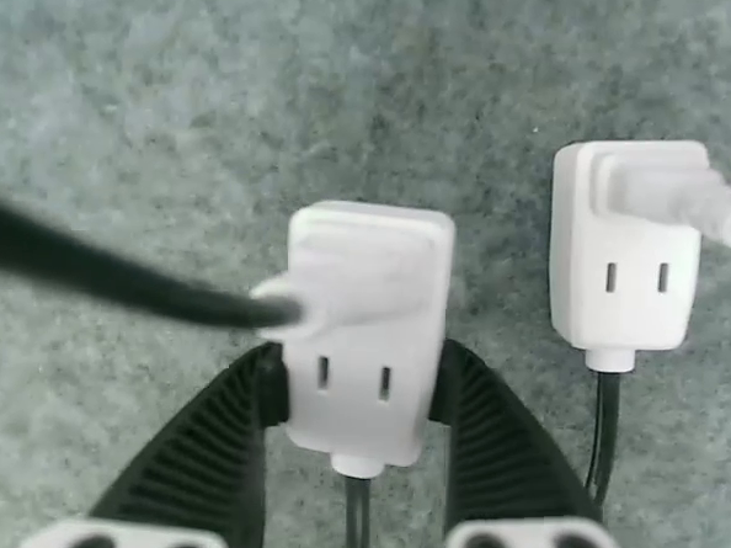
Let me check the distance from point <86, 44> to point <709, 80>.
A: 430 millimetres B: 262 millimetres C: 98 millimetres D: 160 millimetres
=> D: 160 millimetres
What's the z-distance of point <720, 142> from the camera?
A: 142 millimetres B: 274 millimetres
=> A: 142 millimetres
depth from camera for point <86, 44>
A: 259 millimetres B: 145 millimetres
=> B: 145 millimetres
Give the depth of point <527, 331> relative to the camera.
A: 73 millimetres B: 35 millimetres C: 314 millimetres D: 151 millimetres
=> D: 151 millimetres
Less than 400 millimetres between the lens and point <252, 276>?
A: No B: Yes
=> B: Yes
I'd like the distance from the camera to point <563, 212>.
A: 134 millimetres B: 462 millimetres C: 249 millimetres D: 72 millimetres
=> A: 134 millimetres
